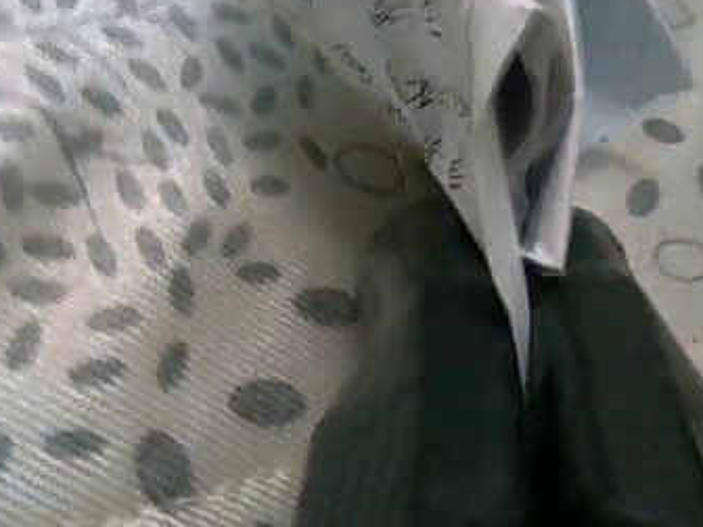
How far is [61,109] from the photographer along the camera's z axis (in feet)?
0.324

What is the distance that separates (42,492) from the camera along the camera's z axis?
0.085 meters

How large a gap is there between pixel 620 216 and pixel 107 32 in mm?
79

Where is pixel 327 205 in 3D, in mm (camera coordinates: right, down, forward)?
(-3, -7, 107)

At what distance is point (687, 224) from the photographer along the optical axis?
0.440 feet

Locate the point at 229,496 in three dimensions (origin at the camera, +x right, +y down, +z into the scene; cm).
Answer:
(-1.2, 2.4, 9.0)

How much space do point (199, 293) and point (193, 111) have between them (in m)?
0.024

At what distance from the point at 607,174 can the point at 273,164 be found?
0.056 metres

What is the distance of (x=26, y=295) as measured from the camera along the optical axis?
0.090 meters

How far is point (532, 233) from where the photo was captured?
0.090m

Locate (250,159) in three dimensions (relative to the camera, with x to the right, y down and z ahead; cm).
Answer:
(-1.2, -1.3, 10.5)

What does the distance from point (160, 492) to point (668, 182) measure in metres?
0.094

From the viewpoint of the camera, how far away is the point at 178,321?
9.5 centimetres

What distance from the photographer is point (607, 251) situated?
0.283ft

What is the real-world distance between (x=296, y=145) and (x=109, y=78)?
0.024 meters

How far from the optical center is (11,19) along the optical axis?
100mm

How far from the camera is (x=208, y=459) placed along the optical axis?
0.091 metres
